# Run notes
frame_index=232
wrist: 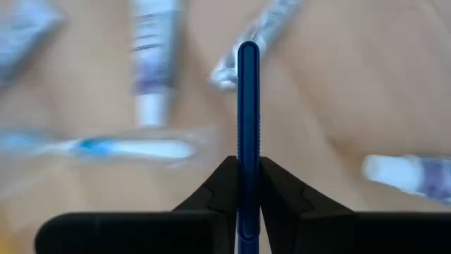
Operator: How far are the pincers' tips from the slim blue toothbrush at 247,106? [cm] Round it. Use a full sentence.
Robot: The gap between the jaw tips and the slim blue toothbrush at 247,106 is about 3 centimetres.
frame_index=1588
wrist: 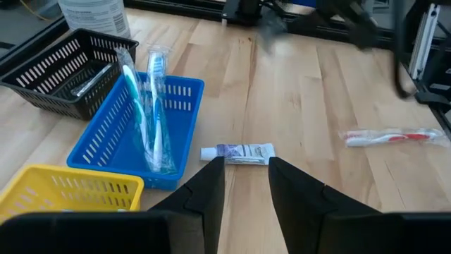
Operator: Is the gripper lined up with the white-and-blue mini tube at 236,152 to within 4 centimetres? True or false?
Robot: False.
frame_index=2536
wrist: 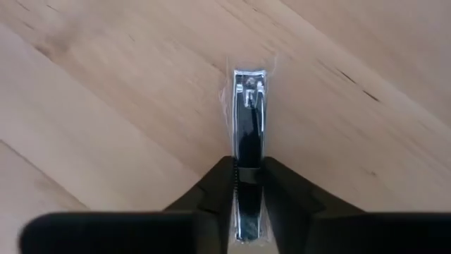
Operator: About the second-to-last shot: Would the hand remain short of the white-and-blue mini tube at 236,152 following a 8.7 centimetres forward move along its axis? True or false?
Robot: True.
